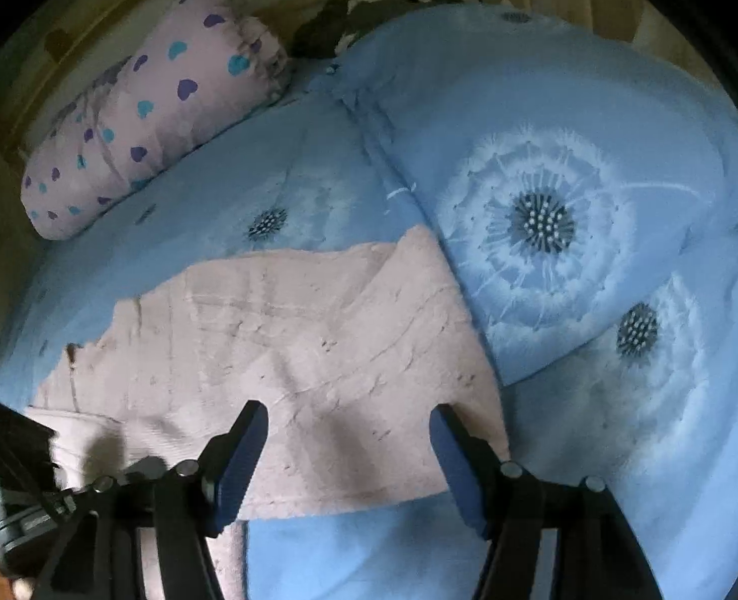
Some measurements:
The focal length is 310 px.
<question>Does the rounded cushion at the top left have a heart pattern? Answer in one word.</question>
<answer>Yes</answer>
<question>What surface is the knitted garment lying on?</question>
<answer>It is lying on a bed with a blue sheet printed with dandelions.</answer>
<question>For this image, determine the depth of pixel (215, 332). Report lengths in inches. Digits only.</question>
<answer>8.2</answer>
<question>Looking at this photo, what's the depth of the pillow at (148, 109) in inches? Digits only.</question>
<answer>15.3</answer>
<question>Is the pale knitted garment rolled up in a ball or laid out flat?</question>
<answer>The knitted garment is laid out mostly flat.</answer>
